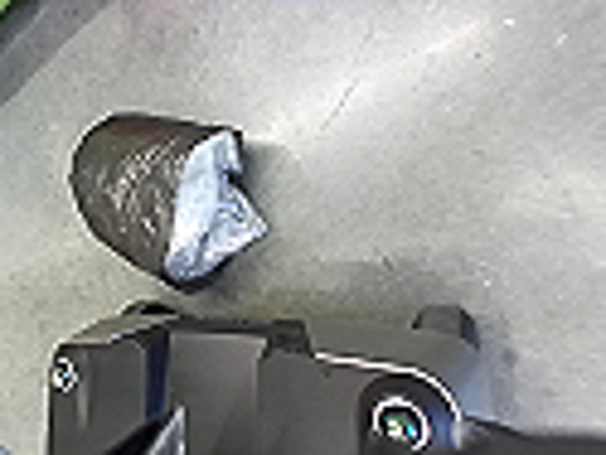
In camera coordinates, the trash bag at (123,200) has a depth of 74.5 cm.
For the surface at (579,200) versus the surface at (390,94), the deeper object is the surface at (390,94).
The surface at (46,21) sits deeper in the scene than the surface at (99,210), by 32.7 cm.
